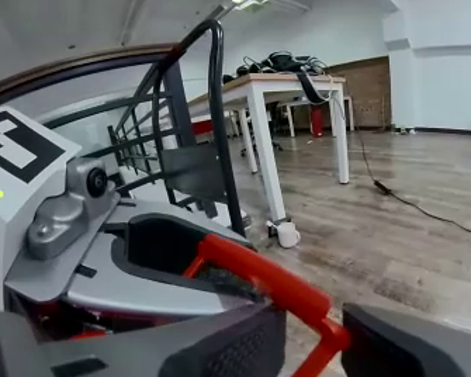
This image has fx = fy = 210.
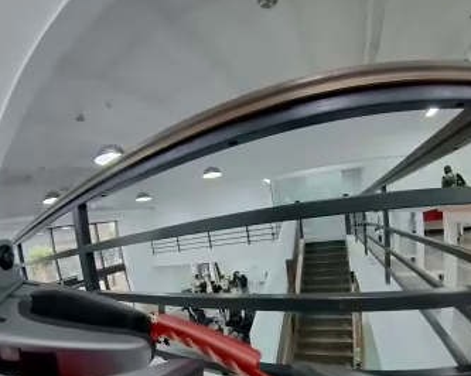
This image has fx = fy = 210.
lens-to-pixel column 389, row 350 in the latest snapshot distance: 1.013 m
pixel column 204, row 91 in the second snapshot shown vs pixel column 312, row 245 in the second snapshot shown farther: pixel column 312, row 245 in the second snapshot shown
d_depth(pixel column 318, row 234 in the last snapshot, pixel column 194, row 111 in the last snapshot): 1.511 m
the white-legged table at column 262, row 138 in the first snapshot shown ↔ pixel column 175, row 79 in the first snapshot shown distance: 0.530 m
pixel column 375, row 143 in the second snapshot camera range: 5.416 m
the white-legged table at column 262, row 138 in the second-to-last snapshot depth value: 0.961 m
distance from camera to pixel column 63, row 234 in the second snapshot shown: 6.378 m
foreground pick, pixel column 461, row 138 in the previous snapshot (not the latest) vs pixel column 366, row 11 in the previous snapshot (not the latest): pixel column 461, row 138 in the previous snapshot (not the latest)
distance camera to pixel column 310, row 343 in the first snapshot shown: 0.490 m
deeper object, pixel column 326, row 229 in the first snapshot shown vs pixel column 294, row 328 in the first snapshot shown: pixel column 326, row 229 in the first snapshot shown
